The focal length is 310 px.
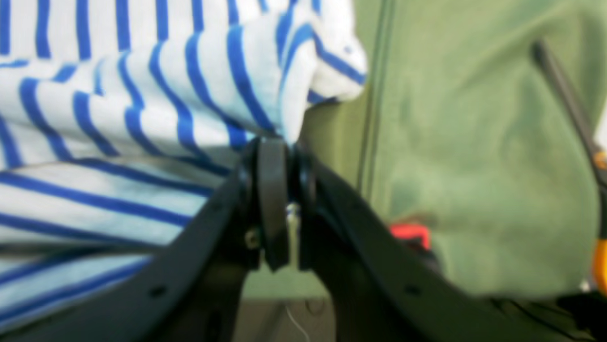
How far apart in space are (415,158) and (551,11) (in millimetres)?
137

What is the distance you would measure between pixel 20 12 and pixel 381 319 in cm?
18.5

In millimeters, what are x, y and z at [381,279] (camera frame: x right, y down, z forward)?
(15, 21, 60)

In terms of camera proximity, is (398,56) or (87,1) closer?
(87,1)

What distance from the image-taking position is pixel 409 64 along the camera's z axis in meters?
0.19

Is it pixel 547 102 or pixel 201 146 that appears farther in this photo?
pixel 547 102

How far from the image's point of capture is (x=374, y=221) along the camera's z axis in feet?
0.26

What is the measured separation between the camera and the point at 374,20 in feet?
0.61

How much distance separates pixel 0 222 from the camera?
0.12 metres

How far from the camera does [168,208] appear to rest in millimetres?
143

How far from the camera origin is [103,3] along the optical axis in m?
0.14

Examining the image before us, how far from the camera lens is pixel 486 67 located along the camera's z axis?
204mm

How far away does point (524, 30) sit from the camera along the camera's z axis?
21.0cm

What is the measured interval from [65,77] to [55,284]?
94mm

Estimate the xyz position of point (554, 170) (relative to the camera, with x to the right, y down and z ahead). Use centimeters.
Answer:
(16.8, 0.0, 21.6)

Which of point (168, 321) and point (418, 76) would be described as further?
point (418, 76)

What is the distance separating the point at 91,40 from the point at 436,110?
187 millimetres
